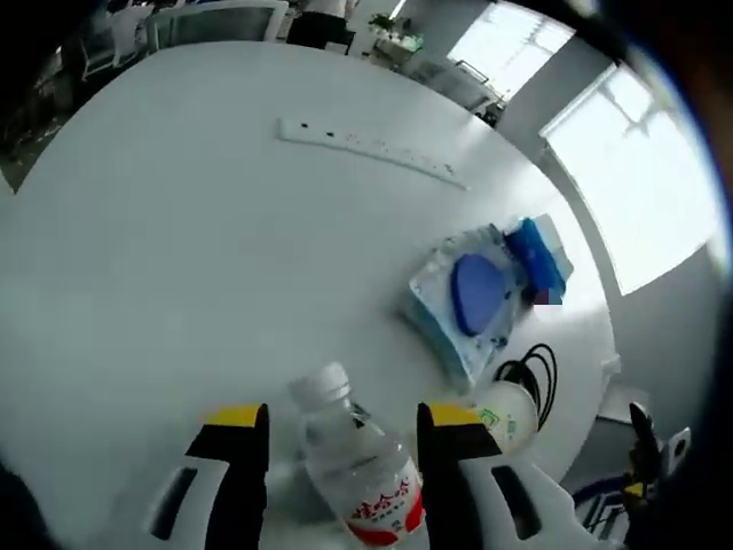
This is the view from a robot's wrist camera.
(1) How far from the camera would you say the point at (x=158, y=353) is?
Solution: Roughly 0.131 meters
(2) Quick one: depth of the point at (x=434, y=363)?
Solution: Roughly 0.206 meters
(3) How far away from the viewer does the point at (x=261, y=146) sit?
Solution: Roughly 0.229 meters
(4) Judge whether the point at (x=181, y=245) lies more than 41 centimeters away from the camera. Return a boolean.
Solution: False
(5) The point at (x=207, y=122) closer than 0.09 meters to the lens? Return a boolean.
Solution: False
